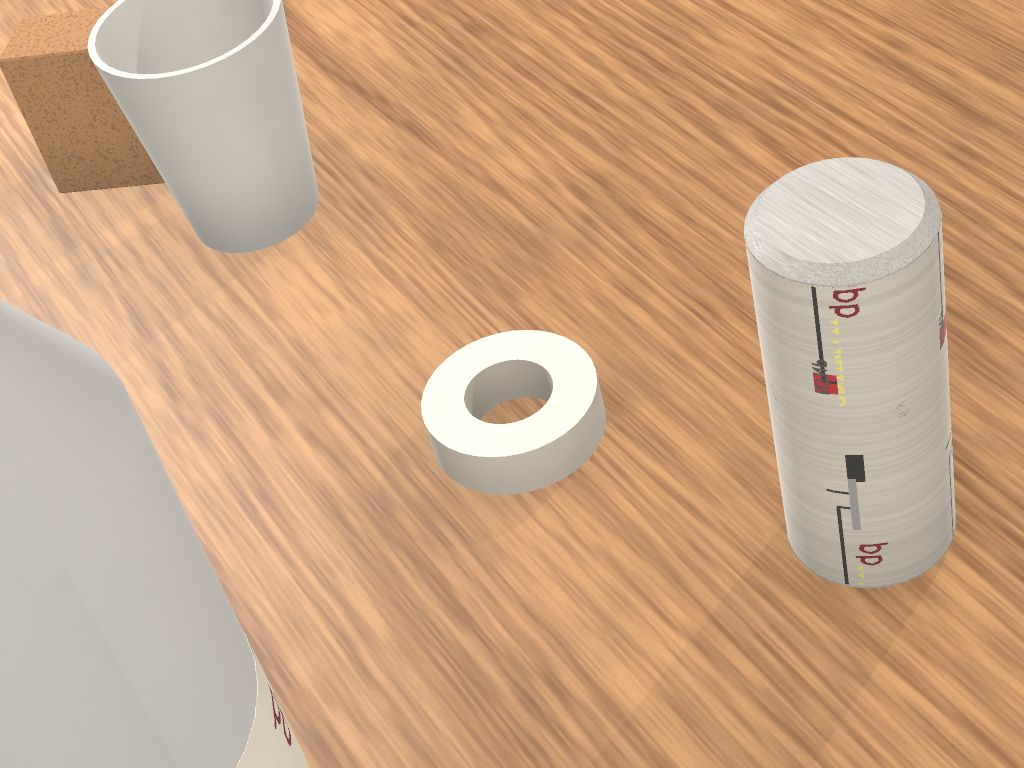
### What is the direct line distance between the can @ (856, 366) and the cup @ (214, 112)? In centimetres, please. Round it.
approximately 31 centimeters

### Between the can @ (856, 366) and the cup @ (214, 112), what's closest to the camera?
the can

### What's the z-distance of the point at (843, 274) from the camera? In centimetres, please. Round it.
approximately 47 centimeters

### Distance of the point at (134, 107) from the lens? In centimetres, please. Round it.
approximately 70 centimeters

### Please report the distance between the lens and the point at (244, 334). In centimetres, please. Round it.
approximately 71 centimeters

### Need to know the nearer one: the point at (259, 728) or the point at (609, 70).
the point at (259, 728)

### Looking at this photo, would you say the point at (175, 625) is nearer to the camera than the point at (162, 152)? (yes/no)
yes

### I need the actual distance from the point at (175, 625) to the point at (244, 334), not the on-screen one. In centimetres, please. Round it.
approximately 38 centimeters

